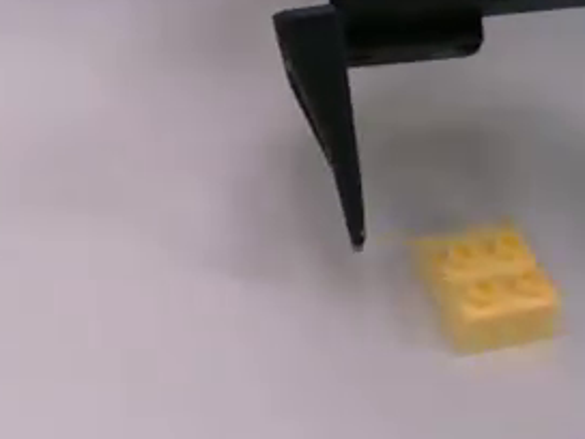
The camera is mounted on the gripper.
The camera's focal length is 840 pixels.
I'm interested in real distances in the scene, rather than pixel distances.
Measured point to point, point (368, 332) and point (532, 328) are 5.3 centimeters apart.
The camera's distance to point (368, 332) comes out to 29.7 centimeters.
The depth at point (568, 345) is 29.4 centimeters.
The camera is separated from point (450, 347) by 29.2 centimeters.
The camera is separated from point (241, 61) by 41.3 centimeters.
Measured from the camera, the closer of point (439, 69) and point (448, 227) is point (448, 227).
